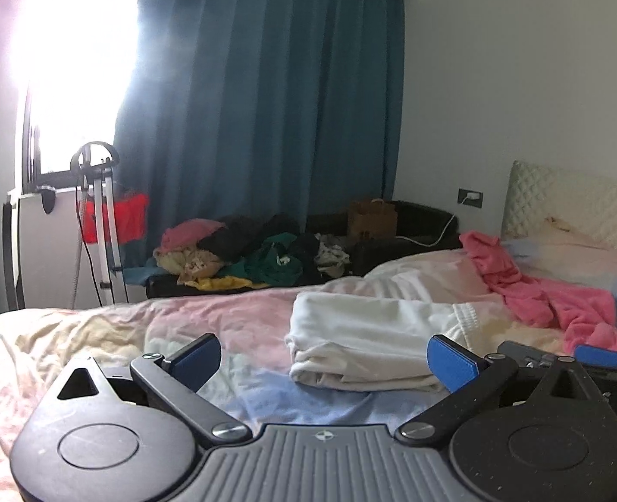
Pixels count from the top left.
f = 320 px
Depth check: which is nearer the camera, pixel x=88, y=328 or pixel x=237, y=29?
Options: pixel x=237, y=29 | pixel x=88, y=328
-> pixel x=88, y=328
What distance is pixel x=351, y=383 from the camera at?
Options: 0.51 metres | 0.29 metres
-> 0.51 metres
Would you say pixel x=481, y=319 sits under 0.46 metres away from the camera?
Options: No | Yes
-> No
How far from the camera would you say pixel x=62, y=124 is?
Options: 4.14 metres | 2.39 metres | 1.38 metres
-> 1.38 metres
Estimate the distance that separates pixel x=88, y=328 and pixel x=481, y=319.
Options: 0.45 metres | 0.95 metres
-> 0.95 metres
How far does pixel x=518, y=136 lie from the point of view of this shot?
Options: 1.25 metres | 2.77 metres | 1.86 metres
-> 1.25 metres
